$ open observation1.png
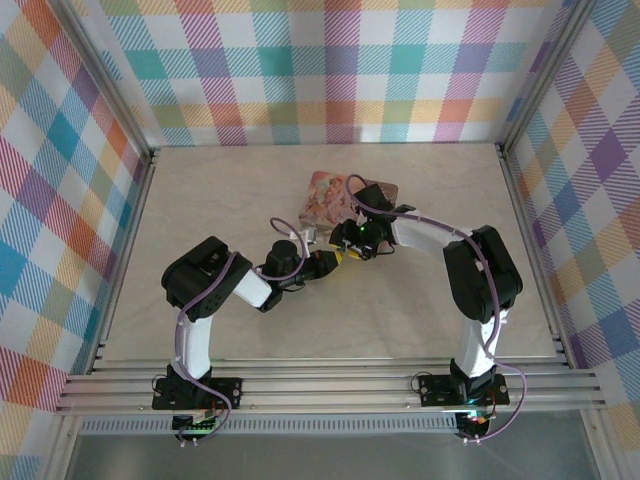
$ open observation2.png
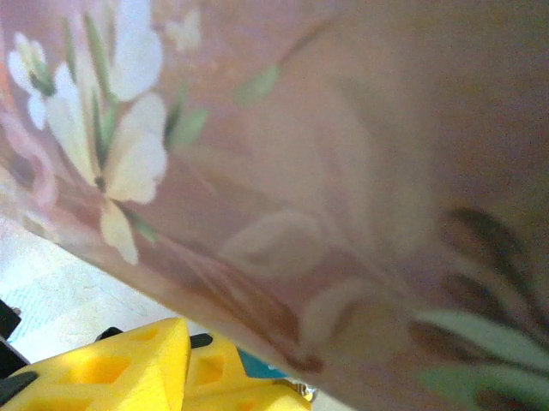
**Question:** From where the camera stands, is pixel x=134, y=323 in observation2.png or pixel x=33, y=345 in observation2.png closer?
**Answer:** pixel x=134, y=323 in observation2.png

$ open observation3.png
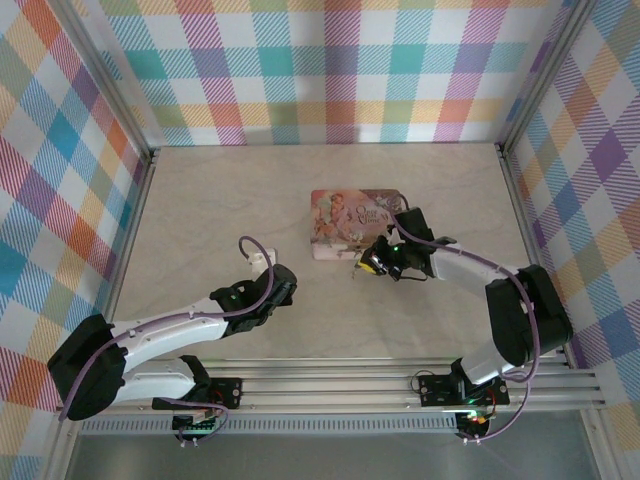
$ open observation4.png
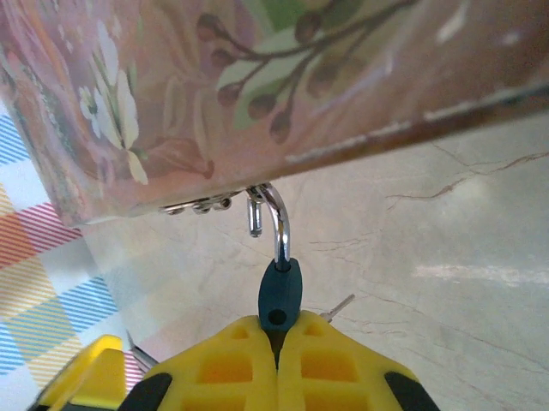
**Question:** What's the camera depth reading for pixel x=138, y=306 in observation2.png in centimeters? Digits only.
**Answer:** 24.6

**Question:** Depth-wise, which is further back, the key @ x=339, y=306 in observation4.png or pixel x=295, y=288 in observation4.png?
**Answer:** key @ x=339, y=306 in observation4.png

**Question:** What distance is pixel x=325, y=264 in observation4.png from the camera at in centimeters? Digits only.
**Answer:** 17.1

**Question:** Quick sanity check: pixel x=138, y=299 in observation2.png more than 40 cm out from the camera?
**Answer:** no

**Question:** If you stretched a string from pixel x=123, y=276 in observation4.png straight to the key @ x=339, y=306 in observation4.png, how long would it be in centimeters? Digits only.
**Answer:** 42.4

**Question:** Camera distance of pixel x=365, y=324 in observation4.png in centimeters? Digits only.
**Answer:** 16.6

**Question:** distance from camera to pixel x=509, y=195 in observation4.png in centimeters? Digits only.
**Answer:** 10.0

